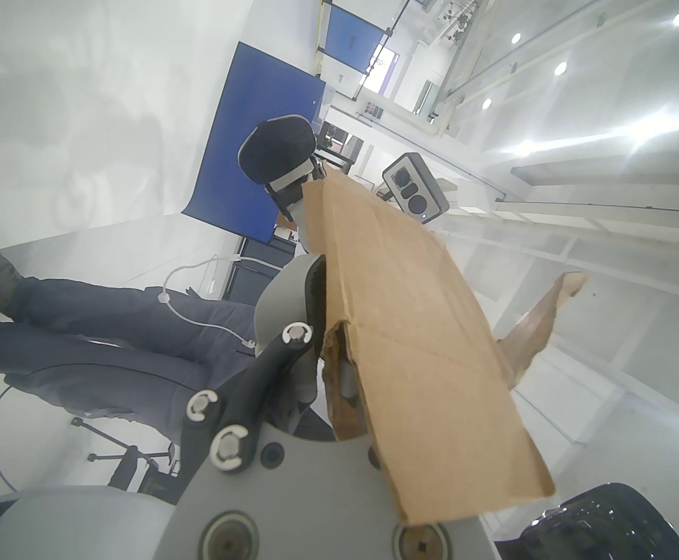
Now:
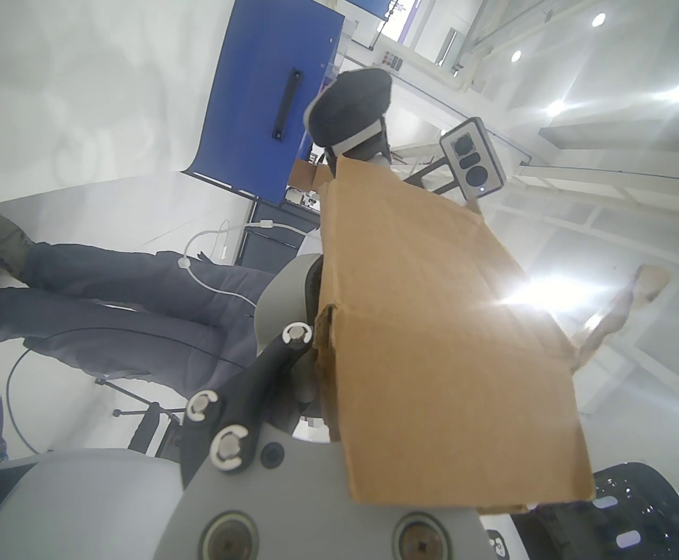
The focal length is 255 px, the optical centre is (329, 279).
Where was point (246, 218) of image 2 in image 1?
[236, 251]
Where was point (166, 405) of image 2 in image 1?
[144, 449]
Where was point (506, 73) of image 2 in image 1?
[478, 119]
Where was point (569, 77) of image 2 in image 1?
[536, 120]
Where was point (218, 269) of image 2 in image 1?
[205, 304]
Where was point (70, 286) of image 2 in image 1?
[56, 321]
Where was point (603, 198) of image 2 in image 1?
[576, 229]
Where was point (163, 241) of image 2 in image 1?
[149, 277]
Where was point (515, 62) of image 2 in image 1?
[486, 109]
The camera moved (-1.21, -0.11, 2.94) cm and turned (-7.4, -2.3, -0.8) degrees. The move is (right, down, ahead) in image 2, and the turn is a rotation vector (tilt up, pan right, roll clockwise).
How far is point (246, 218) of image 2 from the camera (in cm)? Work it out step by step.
In image 1: (236, 251)
Lens distortion: small
Without the rotation = (236, 251) rotated by (7.4, 2.3, 0.8) degrees = (246, 216)
Disparity in y = 216 - 218 = -2 px, too small to triangulate
Estimated depth: about 422.4 cm
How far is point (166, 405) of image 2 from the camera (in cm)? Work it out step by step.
In image 1: (144, 449)
Lens distortion: too large to triangulate
Estimated depth: about 208.9 cm
